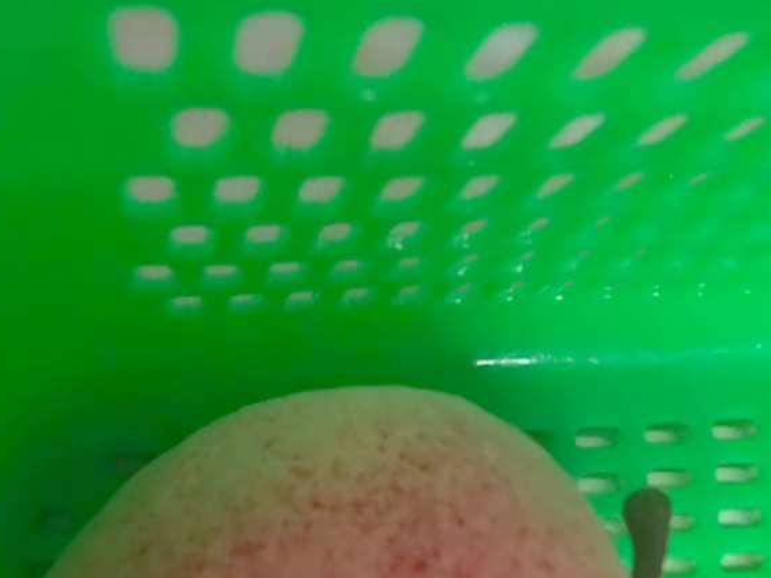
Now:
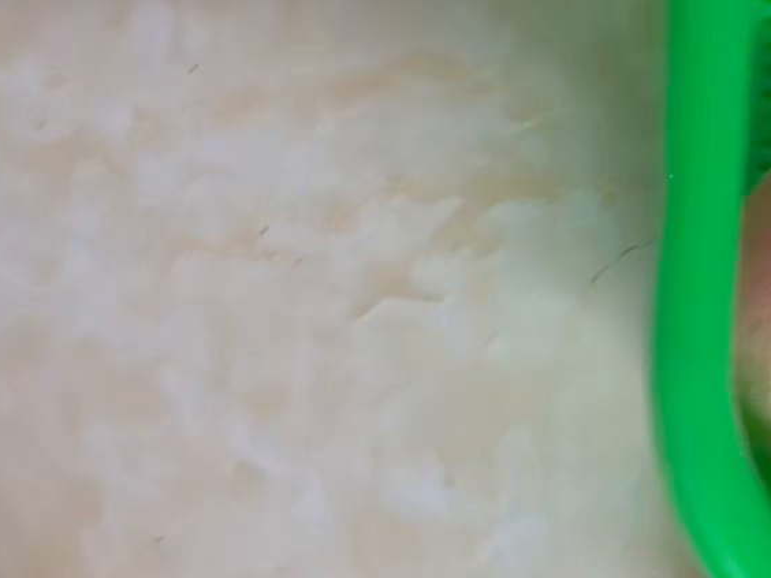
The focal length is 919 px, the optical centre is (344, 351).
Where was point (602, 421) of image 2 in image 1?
out of view
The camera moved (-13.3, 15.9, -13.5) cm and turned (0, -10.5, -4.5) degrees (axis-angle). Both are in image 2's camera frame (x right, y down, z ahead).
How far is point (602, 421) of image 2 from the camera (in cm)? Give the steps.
In image 1: out of view, so can't triangulate
Depth: about 26.6 cm
